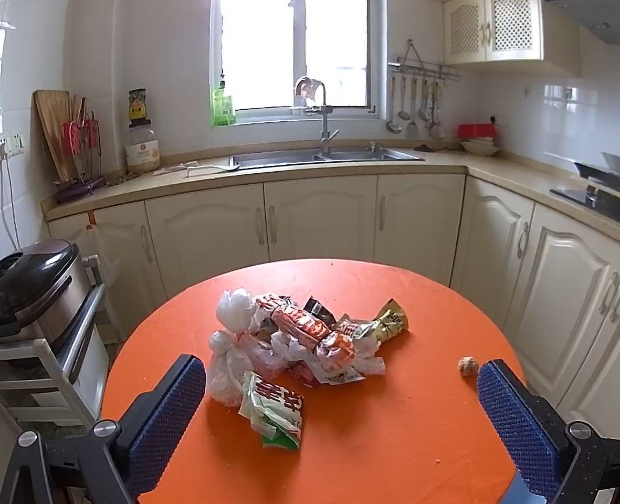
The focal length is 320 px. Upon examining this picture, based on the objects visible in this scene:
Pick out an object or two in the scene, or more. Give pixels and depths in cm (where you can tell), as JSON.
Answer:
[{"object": "sink", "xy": [319, 158]}, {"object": "green-and-white packet", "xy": [273, 416]}, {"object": "rice cooker", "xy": [21, 281]}, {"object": "small crumpled brown ball", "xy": [468, 365], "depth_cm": 38.2}, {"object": "round orange table", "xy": [364, 475], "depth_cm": 27.1}]

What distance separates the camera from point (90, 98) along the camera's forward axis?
42.88 inches

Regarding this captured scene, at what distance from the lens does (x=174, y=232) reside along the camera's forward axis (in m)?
1.126

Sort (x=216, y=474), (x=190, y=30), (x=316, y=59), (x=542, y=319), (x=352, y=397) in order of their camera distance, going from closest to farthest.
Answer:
1. (x=216, y=474)
2. (x=352, y=397)
3. (x=542, y=319)
4. (x=190, y=30)
5. (x=316, y=59)

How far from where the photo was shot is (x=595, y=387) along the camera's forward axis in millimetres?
686

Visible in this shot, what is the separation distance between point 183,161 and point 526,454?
1627 millimetres

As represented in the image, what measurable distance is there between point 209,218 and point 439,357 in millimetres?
929

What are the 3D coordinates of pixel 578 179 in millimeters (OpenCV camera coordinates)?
(1201, -351, 1102)

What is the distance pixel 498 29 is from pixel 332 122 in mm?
971

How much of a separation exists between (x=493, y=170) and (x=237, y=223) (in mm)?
1036

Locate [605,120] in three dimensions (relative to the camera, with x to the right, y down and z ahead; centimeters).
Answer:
(123.5, -59.2, 89.3)

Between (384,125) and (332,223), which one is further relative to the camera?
(384,125)

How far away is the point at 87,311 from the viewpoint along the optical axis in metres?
0.873

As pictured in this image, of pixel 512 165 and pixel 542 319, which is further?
pixel 512 165

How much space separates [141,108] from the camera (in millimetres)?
1252

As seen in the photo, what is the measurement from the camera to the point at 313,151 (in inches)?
59.51

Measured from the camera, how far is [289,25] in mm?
1403

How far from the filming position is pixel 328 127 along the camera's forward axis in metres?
1.577
